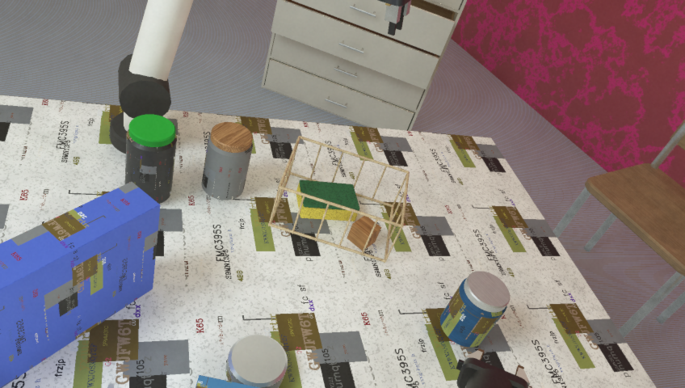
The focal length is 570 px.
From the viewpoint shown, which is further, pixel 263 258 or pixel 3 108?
pixel 3 108

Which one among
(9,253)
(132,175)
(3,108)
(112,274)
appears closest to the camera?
(9,253)

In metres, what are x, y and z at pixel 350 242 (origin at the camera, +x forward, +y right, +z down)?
(1.078, 0.016, 0.093)

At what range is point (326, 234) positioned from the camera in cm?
107.7

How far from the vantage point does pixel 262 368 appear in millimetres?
796

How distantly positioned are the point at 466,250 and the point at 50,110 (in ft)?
2.869

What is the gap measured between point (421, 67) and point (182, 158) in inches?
54.81

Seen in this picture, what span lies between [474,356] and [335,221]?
0.429 m

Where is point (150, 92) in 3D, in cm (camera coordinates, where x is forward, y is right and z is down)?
(101.0, -34.1, -18.0)

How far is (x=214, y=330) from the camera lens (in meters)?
0.860

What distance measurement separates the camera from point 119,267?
776 millimetres

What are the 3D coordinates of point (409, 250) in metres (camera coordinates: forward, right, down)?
(1.108, 0.131, 0.109)

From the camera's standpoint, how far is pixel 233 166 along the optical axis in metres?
1.012

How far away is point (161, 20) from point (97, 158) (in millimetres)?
296

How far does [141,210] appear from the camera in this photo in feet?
2.460

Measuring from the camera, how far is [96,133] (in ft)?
3.639

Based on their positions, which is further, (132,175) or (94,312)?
(132,175)

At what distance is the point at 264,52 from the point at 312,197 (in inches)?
80.49

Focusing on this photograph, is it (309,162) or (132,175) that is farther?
(309,162)

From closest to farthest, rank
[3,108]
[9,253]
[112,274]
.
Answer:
[9,253] < [112,274] < [3,108]

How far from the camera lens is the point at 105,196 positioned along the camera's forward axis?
29.58 inches

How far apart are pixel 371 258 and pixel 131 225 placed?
1.530 feet

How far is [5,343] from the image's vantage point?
0.672m
